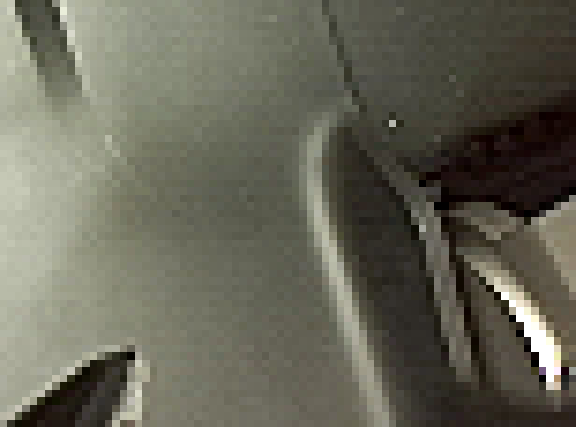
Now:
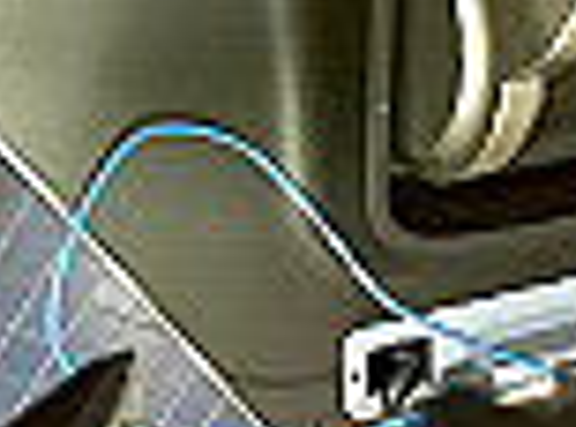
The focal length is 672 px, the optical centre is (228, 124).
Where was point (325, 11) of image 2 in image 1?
[396, 329]
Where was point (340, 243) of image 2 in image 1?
out of view
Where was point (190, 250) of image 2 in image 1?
out of view
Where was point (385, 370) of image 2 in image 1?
out of view
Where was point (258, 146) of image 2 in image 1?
out of view
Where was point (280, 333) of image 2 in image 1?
out of view
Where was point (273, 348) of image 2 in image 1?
out of view
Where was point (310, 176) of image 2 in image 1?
out of view
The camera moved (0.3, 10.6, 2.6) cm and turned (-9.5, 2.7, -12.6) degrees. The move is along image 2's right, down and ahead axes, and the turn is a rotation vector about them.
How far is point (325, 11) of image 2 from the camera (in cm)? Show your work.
Same point in image 1: (396, 329)
Lens distortion: small
With the camera's turn undone = (396, 329) rotated by (9.5, -2.7, 12.6) degrees = (323, 238)
Shift in y = 238 - 11 = 227 px
Pixels from centre = 238 - 124 = 114 px
Depth = (focal length * move down - pixels from centre * move ahead) / shift = (672 * 10.6 - 114 * 2.6) / 227 = (7123.2 - 296.4) / 227 = 6826.8 / 227 = 30.1 cm
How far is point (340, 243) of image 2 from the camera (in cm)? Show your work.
Same point in image 1: out of view, so can't triangulate
Depth by eye ≈ 34.0 cm
